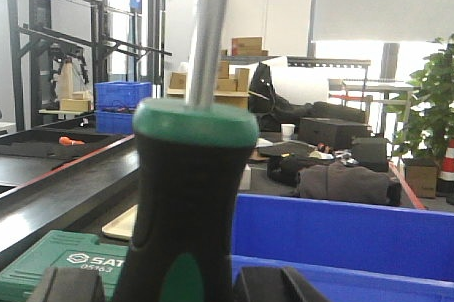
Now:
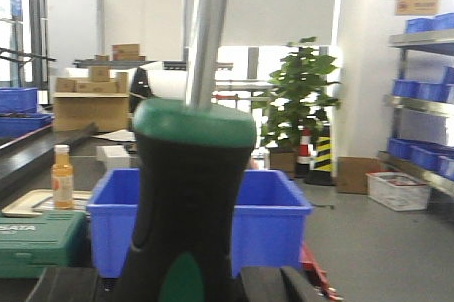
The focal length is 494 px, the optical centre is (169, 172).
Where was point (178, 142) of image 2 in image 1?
moved
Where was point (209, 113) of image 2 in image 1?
moved
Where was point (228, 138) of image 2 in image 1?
moved
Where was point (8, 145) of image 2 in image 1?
[119, 143]
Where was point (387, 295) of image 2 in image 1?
out of view
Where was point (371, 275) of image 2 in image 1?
out of view
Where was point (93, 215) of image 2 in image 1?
hidden
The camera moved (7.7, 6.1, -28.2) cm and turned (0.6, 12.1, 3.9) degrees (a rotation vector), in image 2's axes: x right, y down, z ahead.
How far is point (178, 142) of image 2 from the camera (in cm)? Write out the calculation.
Same point in image 1: it moved, so can't triangulate
Depth by eye ≈ 9.2 cm
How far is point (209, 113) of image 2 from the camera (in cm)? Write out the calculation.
Same point in image 1: it moved, so can't triangulate
Depth by eye ≈ 9.3 cm
